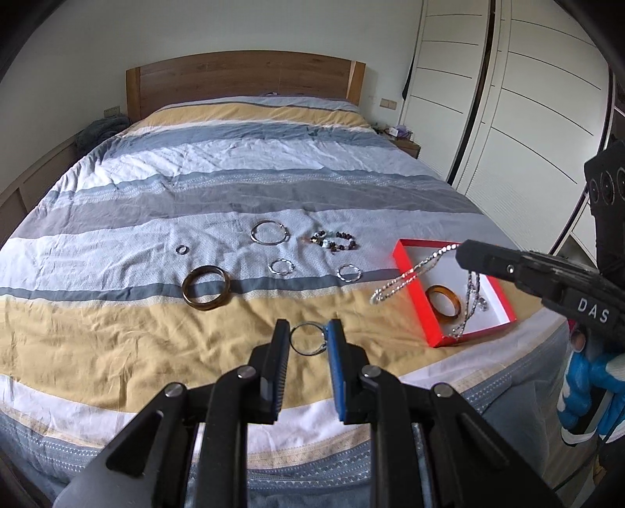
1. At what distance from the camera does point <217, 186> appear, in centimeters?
55.5 cm
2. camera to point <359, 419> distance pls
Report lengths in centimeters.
6.6 cm
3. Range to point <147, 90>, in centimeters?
111.8 cm
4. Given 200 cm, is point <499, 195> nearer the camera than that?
Yep
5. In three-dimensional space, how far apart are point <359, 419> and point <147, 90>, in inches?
82.7 in
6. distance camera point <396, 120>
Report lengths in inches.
73.8 in
